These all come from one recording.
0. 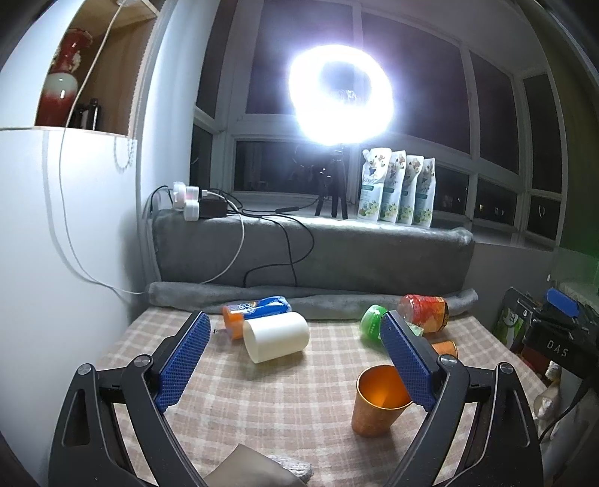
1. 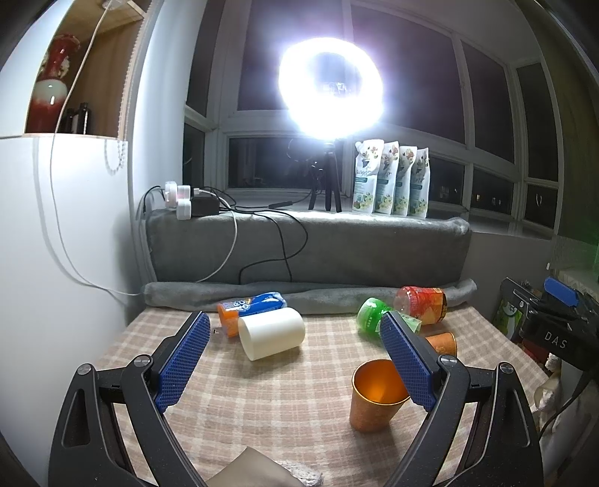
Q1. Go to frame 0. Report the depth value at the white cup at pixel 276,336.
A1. 0.336 m

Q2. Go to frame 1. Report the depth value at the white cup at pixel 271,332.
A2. 0.334 m

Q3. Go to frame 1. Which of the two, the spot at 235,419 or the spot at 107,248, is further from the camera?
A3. the spot at 107,248

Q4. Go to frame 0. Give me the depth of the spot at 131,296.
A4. 0.455 m

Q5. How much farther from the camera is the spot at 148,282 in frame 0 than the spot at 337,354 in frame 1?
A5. 0.149 m

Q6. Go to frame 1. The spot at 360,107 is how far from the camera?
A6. 0.500 m

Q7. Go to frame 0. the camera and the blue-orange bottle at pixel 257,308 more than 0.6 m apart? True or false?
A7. false

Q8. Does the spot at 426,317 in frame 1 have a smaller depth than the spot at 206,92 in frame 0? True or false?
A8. true

